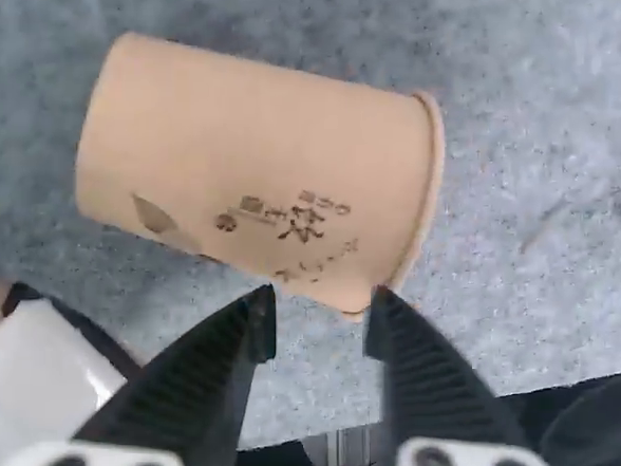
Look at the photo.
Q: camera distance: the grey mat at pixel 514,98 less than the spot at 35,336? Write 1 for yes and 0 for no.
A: 0
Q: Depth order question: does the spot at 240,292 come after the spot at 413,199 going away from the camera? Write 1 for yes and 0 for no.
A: 1
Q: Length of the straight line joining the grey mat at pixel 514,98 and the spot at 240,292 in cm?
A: 13.7 cm
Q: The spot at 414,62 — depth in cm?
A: 17.9 cm
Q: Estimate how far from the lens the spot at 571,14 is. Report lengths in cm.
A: 19.2 cm
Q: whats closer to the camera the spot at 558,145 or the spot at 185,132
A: the spot at 185,132
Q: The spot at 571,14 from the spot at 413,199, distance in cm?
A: 12.9 cm
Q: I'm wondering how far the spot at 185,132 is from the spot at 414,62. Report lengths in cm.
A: 10.1 cm
